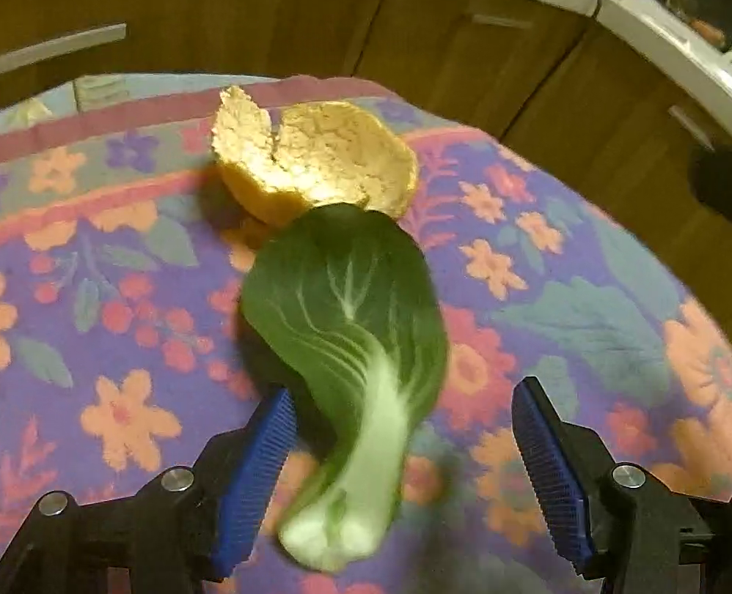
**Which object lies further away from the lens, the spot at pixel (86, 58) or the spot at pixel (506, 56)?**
The spot at pixel (506, 56)

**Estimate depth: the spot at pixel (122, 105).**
192mm

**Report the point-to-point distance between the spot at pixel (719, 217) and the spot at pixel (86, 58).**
802mm

